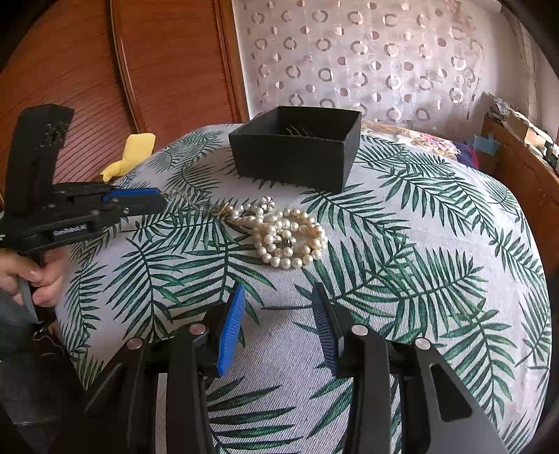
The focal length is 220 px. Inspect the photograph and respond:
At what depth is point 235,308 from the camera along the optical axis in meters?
0.094

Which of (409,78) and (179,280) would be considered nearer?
(179,280)

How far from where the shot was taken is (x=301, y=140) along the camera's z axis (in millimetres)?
184

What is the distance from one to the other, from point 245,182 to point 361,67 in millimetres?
1987

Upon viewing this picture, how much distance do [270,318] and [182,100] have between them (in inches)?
46.05

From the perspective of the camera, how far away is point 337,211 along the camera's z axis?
18.9cm

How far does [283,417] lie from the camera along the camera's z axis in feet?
0.278

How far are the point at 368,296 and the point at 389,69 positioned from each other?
2.085m

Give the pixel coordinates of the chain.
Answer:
(190, 203)

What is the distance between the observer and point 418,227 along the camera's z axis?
0.166 metres

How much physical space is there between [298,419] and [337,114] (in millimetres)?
322

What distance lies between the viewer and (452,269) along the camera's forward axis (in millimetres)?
130

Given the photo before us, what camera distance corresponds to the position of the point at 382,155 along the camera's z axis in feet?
0.857

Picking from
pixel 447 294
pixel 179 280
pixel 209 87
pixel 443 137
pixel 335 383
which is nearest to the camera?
pixel 335 383

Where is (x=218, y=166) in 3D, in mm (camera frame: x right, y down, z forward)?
(-85, -96, 284)

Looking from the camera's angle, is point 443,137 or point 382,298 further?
point 443,137

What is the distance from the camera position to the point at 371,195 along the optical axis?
202 mm

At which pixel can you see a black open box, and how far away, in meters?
[297,147], 0.191 meters

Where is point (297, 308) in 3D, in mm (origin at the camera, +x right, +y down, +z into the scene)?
(12, 47, 132)
